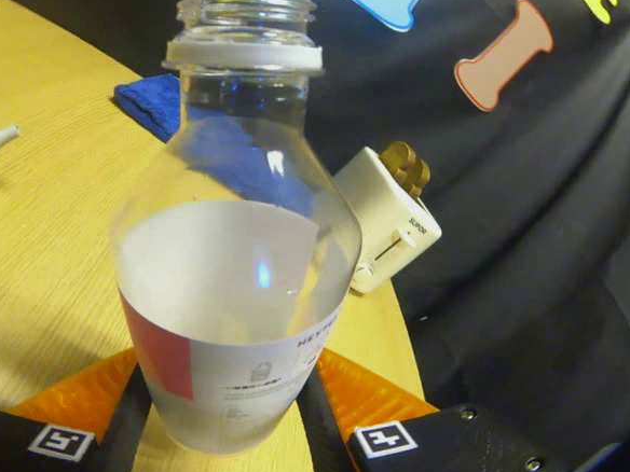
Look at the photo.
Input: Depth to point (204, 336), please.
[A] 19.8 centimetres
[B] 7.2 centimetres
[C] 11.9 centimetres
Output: [B] 7.2 centimetres
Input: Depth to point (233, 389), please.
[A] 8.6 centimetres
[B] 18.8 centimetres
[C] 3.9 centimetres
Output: [A] 8.6 centimetres
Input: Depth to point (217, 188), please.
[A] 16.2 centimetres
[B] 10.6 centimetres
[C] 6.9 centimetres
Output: [C] 6.9 centimetres
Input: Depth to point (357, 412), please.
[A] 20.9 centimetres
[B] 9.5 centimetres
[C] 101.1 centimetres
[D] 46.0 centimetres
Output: [B] 9.5 centimetres
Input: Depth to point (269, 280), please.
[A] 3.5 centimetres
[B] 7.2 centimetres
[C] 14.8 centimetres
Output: [B] 7.2 centimetres
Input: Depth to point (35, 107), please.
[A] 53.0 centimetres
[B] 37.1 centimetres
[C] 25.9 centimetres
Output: [C] 25.9 centimetres
